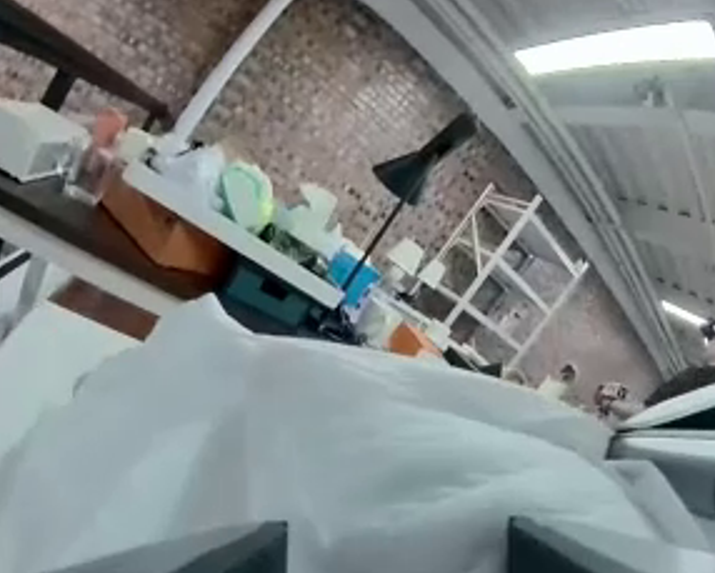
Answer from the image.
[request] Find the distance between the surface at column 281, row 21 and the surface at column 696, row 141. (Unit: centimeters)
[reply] Approx. 295.4 cm
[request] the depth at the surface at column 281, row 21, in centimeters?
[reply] Approx. 230.8 cm
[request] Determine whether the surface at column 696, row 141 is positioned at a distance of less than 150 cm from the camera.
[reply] No
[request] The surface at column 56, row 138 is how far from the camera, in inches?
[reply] Approx. 20.0 in
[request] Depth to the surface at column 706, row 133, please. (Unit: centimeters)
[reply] Approx. 160.4 cm
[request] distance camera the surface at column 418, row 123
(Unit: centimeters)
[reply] Approx. 283.0 cm
